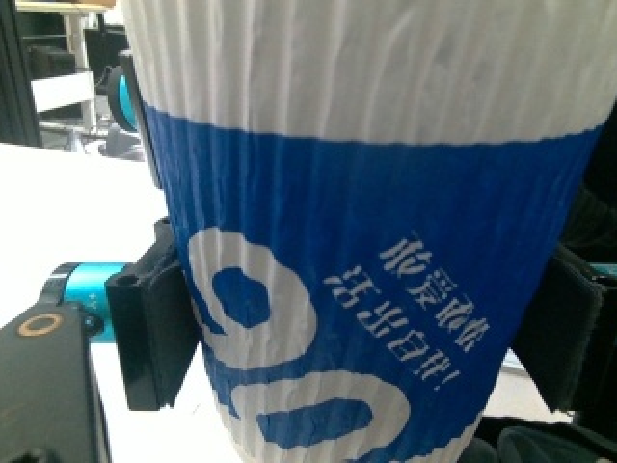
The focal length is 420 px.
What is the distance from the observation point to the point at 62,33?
2.72 meters

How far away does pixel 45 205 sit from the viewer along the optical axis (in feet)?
1.32

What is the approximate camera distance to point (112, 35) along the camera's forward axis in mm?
3039

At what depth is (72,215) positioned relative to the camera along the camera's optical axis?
0.39 m

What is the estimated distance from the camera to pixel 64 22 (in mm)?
2640

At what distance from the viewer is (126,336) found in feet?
0.24

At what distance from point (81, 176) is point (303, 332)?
18.98 inches

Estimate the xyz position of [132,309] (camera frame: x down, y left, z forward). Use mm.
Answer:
(14, 31, 73)

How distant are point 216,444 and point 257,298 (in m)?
0.16

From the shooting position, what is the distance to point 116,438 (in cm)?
20.2

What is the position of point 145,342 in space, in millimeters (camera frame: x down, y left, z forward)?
(20, 29, 75)

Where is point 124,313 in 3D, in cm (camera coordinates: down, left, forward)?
(1.4, 3.3, 7.4)

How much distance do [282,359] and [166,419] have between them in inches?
6.67

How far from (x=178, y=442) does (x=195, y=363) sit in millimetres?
51

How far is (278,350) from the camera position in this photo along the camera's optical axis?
0.08m

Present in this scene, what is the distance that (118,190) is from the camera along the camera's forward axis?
453 mm
